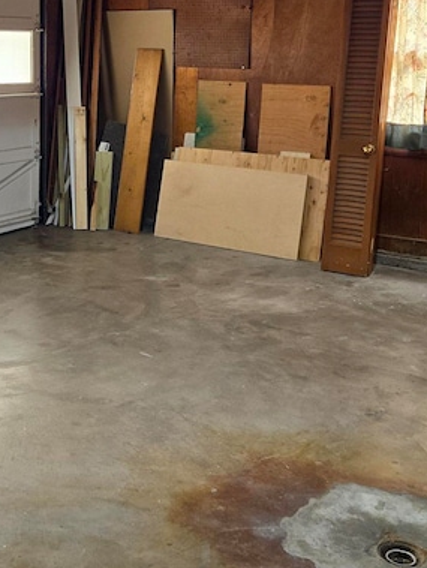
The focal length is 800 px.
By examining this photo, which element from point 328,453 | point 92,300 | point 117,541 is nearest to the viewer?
point 117,541

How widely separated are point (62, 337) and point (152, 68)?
314 centimetres

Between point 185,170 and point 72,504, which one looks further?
point 185,170

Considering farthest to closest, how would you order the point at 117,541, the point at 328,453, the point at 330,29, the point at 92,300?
the point at 330,29 → the point at 92,300 → the point at 328,453 → the point at 117,541

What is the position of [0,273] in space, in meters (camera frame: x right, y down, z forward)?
(-1.46, -0.07, 5.45)

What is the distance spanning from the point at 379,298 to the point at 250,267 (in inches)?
38.7

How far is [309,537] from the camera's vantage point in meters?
2.75

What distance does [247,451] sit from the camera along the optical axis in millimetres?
3246

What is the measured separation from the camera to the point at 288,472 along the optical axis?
312 cm

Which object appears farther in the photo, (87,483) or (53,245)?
(53,245)

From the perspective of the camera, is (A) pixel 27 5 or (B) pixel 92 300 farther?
(A) pixel 27 5

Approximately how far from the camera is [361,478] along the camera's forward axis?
3110mm

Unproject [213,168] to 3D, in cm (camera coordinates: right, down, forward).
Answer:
(0, -92, 633)

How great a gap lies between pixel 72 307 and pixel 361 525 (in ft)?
7.93

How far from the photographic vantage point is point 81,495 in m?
2.88

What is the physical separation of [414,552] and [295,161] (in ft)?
12.3

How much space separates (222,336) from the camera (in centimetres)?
441

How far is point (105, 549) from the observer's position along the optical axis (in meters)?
2.61

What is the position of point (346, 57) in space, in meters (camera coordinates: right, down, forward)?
(0.93, -1.58, 5.56)

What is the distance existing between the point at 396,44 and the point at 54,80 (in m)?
2.89

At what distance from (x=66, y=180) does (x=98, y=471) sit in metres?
4.24

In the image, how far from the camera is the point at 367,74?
551 cm

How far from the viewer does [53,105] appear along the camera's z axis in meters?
6.78
